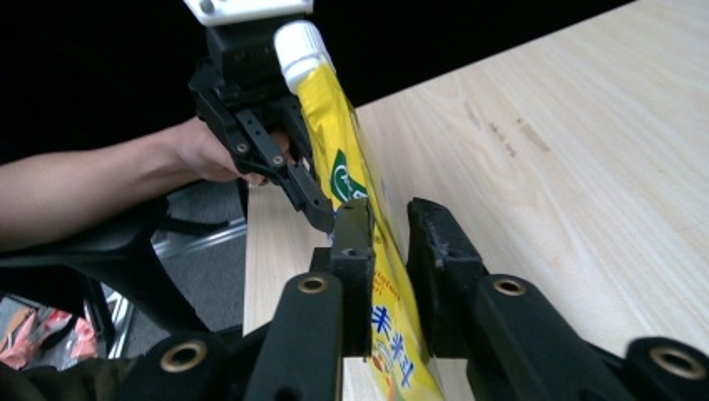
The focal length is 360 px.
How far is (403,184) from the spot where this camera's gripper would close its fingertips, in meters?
0.230

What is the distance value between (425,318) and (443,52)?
0.788 metres

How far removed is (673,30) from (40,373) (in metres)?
0.726

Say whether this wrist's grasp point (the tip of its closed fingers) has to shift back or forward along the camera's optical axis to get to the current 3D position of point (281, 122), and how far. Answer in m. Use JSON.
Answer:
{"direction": "forward", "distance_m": 0.138}

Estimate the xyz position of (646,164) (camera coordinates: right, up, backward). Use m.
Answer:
(0.220, 0.027, -0.271)

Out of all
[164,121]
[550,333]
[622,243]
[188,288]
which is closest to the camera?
[550,333]

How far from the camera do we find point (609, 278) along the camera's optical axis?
9.07 inches

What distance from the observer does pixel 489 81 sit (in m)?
0.392

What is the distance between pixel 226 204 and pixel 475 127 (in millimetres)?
1221

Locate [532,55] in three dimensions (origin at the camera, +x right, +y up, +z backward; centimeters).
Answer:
(19.5, 15.8, -39.4)

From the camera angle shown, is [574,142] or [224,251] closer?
[574,142]

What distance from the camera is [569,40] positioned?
15.36 inches

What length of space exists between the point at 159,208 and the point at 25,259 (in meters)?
0.159

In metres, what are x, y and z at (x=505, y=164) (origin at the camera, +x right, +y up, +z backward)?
(0.131, 0.031, -0.314)

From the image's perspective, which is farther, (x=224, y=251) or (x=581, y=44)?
(x=224, y=251)

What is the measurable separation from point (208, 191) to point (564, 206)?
4.735ft

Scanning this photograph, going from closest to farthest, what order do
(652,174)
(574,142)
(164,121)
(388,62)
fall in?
(652,174)
(574,142)
(388,62)
(164,121)

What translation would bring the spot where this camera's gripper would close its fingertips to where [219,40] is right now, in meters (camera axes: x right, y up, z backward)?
(-0.087, 0.099, -0.097)

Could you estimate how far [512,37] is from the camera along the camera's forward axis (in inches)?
27.70

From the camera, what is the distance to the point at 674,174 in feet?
0.850

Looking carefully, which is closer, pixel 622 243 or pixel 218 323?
pixel 622 243

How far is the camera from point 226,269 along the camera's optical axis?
3.948ft

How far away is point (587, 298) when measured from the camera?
227 millimetres

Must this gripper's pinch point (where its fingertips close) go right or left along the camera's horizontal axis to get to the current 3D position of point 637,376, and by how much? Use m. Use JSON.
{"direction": "right", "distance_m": 0.034}

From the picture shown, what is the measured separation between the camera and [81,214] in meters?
0.368

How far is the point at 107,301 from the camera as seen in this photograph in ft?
4.186

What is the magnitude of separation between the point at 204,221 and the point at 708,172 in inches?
55.21
